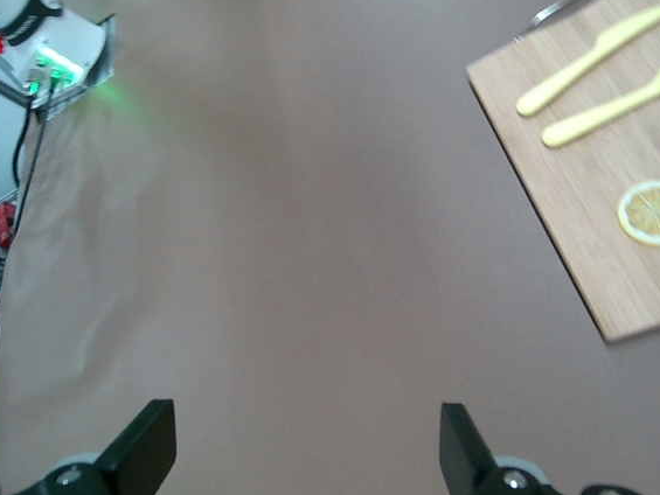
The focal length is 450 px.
(1) Compute the depth of the spot at <108, 105> in camera coordinates. No need to be exact. Use a full sentence.
Solution: The camera is separated from the spot at <108, 105> by 88 cm.
(2) The spot at <194, 151> — depth? No need to be exact. Use a full sentence.
Solution: The spot at <194, 151> appears at a camera distance of 71 cm.
(3) What is the depth value of the spot at <481, 229>? No need to be exact. Use a full sentence.
Solution: Looking through the camera, the spot at <481, 229> is about 46 cm away.
(4) What's the as-the-crow-flies distance from the spot at <551, 127> to the spot at <262, 98>? No need to be exact. Use a full sentence.
Solution: Between the spot at <551, 127> and the spot at <262, 98>, the distance is 41 cm.
